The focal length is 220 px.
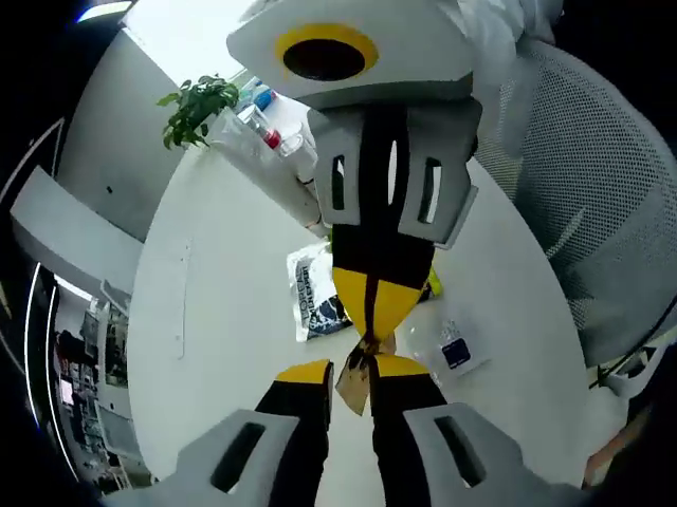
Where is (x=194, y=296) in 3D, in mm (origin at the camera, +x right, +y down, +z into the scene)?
(-296, 85, 368)

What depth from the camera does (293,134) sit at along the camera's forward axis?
0.634 feet

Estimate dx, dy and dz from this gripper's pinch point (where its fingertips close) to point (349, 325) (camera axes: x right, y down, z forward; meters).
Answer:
(0.009, 0.022, 0.092)

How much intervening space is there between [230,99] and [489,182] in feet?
3.319

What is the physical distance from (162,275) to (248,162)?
1.892 ft

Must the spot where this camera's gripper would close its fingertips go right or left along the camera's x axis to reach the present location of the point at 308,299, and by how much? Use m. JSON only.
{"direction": "left", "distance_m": 0.037}

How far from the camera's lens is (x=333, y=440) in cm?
17.1

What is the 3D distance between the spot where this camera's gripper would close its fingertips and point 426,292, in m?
0.112

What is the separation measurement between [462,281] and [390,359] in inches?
5.22

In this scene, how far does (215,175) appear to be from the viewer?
1.873 ft

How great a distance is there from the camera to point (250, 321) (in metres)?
0.278

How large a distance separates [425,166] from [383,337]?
8.6cm

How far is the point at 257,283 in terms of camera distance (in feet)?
0.987

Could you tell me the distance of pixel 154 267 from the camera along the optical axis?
55.4cm

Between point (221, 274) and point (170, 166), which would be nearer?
point (221, 274)

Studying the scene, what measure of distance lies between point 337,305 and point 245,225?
0.802 feet

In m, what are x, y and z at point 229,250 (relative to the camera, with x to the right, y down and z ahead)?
(-0.205, -0.004, 0.365)

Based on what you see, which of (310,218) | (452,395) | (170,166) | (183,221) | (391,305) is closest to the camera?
(391,305)

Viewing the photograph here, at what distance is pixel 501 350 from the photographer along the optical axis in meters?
0.148

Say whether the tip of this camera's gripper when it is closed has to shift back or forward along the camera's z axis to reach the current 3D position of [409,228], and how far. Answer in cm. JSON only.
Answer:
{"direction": "back", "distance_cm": 3.6}

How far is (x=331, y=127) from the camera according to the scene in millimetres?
94

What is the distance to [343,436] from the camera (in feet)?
0.559

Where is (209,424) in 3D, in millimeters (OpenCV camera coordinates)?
(-217, 278, 234)

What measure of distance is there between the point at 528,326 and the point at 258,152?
287 mm

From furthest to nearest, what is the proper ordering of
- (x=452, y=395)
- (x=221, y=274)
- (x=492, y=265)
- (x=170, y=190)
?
(x=170, y=190) > (x=221, y=274) > (x=492, y=265) > (x=452, y=395)

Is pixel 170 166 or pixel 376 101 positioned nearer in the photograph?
pixel 376 101
